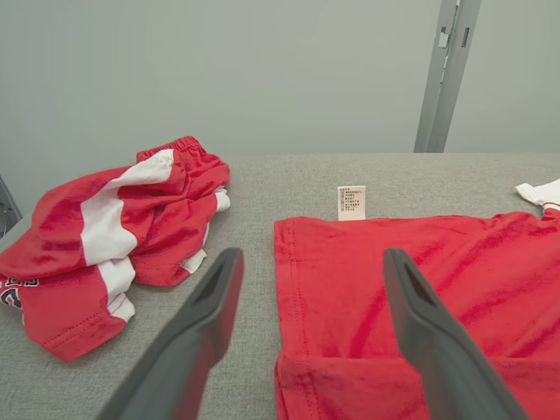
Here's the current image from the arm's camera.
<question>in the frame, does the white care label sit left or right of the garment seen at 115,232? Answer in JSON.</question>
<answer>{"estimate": "right"}</answer>
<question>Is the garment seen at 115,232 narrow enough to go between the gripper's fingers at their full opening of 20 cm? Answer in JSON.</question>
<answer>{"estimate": true}</answer>
